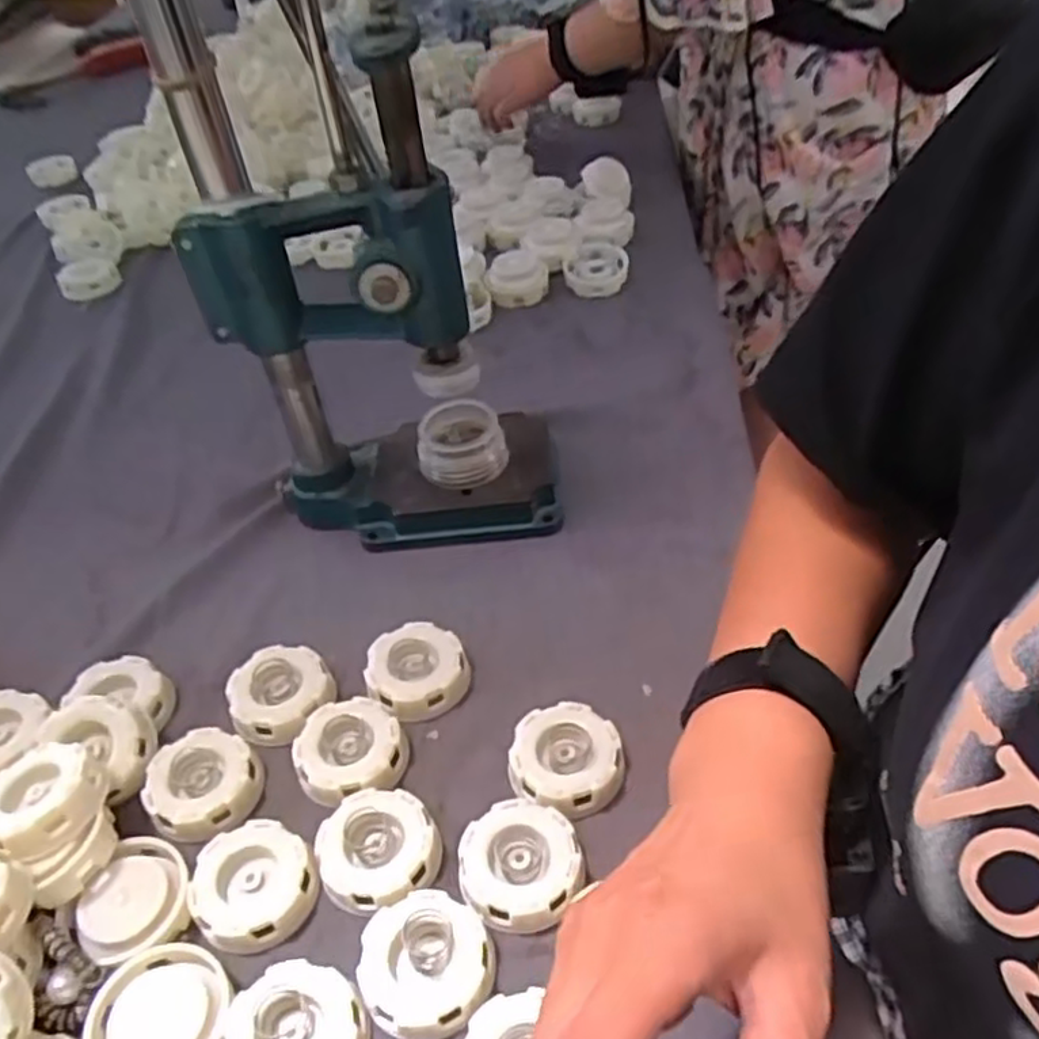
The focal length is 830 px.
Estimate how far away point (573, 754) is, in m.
0.446
